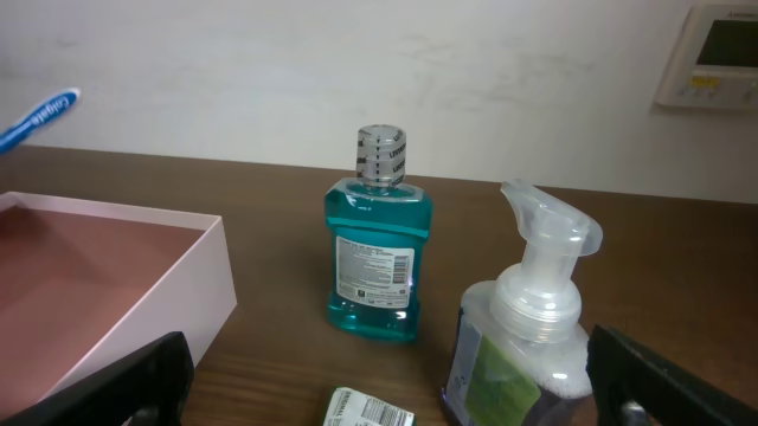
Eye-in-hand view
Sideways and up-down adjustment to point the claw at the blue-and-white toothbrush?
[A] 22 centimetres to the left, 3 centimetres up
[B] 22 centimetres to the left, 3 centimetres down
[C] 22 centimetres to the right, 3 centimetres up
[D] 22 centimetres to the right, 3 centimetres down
A
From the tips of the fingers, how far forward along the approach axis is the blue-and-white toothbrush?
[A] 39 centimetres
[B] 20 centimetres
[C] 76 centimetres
B
